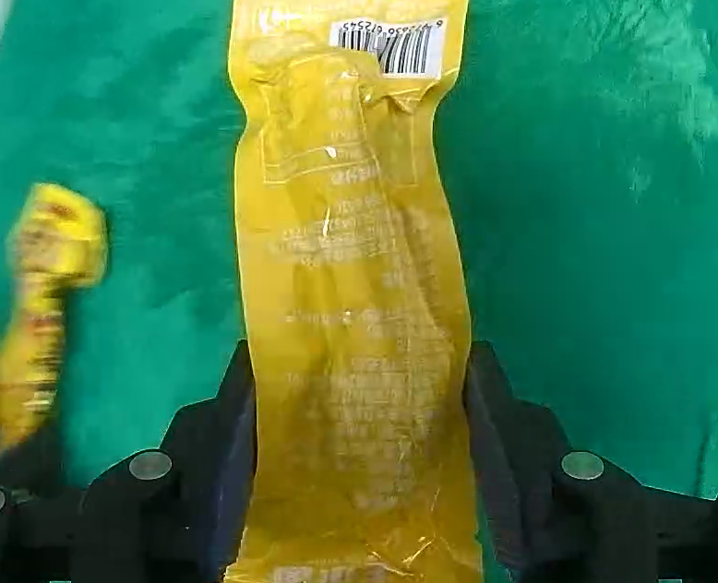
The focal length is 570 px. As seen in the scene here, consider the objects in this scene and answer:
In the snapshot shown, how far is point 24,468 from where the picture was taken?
0.25 metres

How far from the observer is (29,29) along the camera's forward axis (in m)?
0.34

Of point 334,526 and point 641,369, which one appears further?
point 641,369

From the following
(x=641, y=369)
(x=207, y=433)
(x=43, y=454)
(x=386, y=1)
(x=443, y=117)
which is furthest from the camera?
(x=43, y=454)

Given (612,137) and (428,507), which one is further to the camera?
(612,137)

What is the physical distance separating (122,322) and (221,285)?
2.46 inches

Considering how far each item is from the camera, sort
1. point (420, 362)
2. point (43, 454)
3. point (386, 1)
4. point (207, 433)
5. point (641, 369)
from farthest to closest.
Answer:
point (43, 454) → point (641, 369) → point (386, 1) → point (420, 362) → point (207, 433)

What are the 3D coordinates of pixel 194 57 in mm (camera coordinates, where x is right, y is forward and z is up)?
(-81, 253, 111)

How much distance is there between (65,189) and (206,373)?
0.14 metres

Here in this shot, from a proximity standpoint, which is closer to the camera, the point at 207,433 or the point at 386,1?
the point at 207,433

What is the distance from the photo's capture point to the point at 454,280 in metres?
0.12

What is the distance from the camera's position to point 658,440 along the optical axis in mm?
152

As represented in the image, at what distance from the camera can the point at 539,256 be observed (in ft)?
0.57

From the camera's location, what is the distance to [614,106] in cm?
16.7

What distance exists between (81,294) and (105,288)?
0.02 metres

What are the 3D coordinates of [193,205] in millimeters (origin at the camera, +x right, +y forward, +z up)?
(-72, 240, 36)

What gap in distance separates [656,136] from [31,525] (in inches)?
7.41

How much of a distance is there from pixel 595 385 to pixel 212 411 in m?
0.12

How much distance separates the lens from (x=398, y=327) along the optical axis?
0.364 ft

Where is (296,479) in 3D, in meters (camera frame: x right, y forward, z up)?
(-0.012, 0.112, -0.039)

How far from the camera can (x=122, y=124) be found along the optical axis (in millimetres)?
270

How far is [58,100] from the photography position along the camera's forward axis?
30.4 cm

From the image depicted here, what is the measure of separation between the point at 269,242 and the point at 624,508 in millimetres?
81
